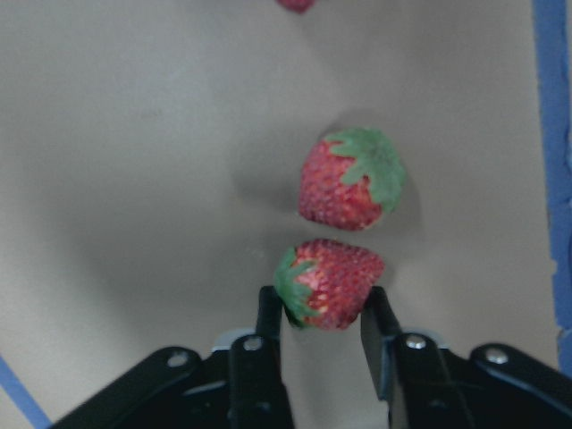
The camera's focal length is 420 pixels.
1. Which is closer to the camera if you compare the spot at pixel x=429, y=300 and the spot at pixel x=175, y=399?
A) the spot at pixel x=175, y=399 B) the spot at pixel x=429, y=300
A)
2. The spot at pixel x=265, y=71 — depth?
A) 0.135m B) 0.065m
A)
3. Which is farther out, the spot at pixel x=330, y=145 or the spot at pixel x=373, y=237?
A) the spot at pixel x=373, y=237 B) the spot at pixel x=330, y=145
A)
4. the depth at the spot at pixel x=128, y=133?
A) 0.142m B) 0.240m
A)
5. How far apart are the spot at pixel x=265, y=71 and the spot at pixel x=373, y=237 in real space, point to point?
A) 0.156m B) 0.072m C) 0.015m D) 0.033m
B)
6. How far from the spot at pixel x=429, y=300 is the spot at pixel x=330, y=145?
A) 0.175m B) 0.086m
B)
7. Camera-to-spot at pixel x=417, y=213 range?
A) 0.156m B) 0.277m
A)
8. distance from the spot at pixel x=417, y=213 to the spot at pixel x=128, y=133?
A) 0.058m B) 0.107m
B)
